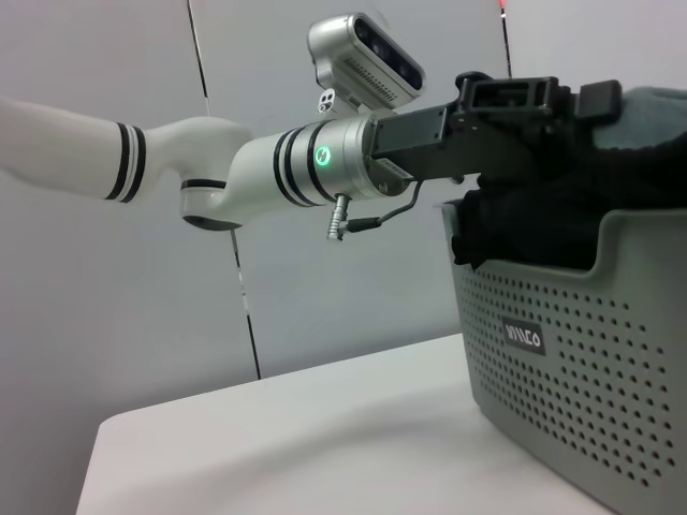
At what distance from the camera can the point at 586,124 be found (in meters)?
0.35

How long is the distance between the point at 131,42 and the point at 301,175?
41.2 centimetres

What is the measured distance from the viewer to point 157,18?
0.76m

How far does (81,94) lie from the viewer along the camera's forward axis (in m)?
0.75

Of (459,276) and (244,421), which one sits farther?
(244,421)

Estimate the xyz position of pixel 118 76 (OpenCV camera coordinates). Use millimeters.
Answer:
(-268, -212, 759)

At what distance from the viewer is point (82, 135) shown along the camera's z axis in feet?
1.52

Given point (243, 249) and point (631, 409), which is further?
point (243, 249)

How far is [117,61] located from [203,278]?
0.27 metres

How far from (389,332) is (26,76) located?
0.53 metres

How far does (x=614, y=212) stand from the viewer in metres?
0.34

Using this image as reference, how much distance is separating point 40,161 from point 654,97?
385 mm

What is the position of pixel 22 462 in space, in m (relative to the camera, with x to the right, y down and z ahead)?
(-0.387, 0.240, 0.773)

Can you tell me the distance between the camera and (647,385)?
353mm

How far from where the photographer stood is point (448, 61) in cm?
86.0

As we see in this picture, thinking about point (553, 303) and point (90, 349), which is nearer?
point (553, 303)

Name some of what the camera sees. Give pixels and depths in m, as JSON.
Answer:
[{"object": "black cloth", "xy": [537, 231], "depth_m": 0.417}, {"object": "white tabletop", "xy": [322, 429], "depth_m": 0.637}, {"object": "towel", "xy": [648, 113], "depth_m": 0.318}]

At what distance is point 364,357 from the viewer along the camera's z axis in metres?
0.84
